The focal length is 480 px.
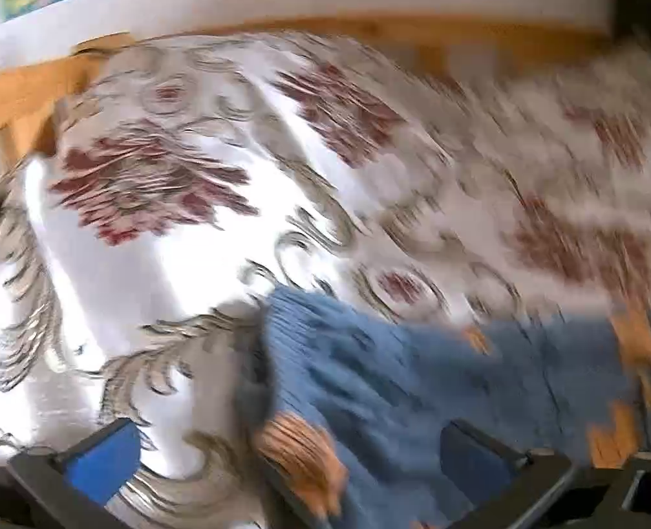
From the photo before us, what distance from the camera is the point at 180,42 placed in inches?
21.74

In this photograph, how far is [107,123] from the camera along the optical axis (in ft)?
1.249

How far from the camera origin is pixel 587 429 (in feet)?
0.727

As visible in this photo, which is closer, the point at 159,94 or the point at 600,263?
the point at 600,263

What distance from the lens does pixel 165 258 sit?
252 millimetres

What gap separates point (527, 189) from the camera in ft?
1.617

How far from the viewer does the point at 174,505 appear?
145mm

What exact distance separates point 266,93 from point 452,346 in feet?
1.145

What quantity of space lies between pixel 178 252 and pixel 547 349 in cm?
22.2

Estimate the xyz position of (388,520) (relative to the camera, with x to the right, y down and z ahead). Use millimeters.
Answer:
(26, 100, 169)

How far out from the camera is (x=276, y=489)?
0.547ft

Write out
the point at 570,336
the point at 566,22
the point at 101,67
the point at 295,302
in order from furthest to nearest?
the point at 566,22
the point at 101,67
the point at 570,336
the point at 295,302

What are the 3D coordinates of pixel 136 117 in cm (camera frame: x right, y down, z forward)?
(-17.1, -13.9, 40.6)

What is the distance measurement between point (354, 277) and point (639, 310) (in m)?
0.216

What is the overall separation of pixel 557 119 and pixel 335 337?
1.686 ft

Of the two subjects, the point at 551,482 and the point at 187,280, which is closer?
the point at 551,482

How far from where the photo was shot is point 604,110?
23.03 inches

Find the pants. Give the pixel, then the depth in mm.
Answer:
(512, 376), 253 mm
